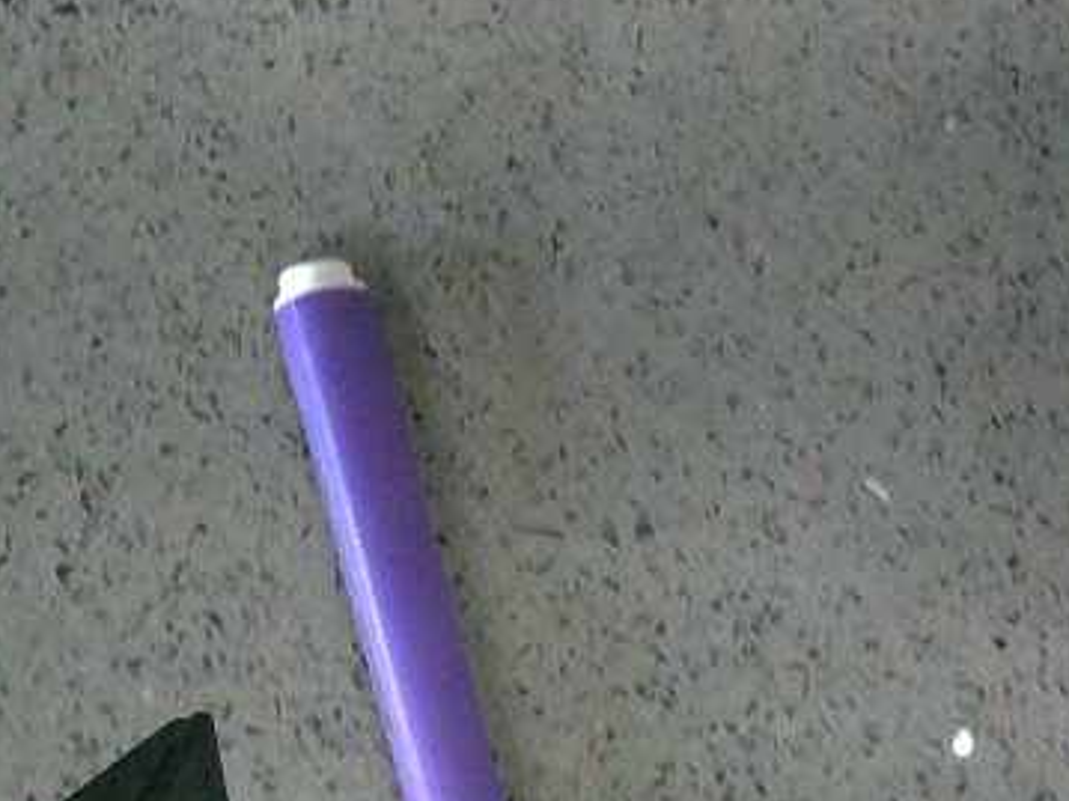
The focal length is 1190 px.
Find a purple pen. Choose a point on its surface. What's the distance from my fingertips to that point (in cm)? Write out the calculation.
Where the fingertips would meet: pixel (687, 767), depth ≈ 10.2 cm
Purple pen: pixel (329, 334), depth ≈ 18.4 cm
Forward = object depth - fingertip depth = 18.4 - 10.2 = 8.2 cm
Right of the fingertips ≈ -4.8 cm
Down from the fingertips ≈ -5.0 cm
Total distance = sqrt(forward^2 + right^2 + down^2) = sqrt(8.2^2 + (-4.8)^2 + (-5.0)^2) = 10.7 cm
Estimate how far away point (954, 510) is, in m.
0.197
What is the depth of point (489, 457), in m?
0.196
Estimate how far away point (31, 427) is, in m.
0.195
